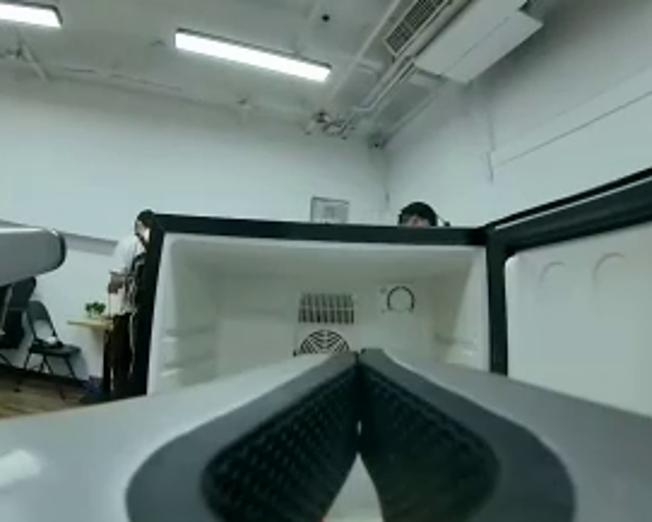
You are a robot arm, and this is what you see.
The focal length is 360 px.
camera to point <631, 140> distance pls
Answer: Approximately 1.6 m
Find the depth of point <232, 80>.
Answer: Approximately 3.5 m
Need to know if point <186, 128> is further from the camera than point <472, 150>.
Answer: Yes
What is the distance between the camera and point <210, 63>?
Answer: Approximately 3.3 m
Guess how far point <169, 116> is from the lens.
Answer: Approximately 3.7 m
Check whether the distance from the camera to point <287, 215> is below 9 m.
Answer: Yes
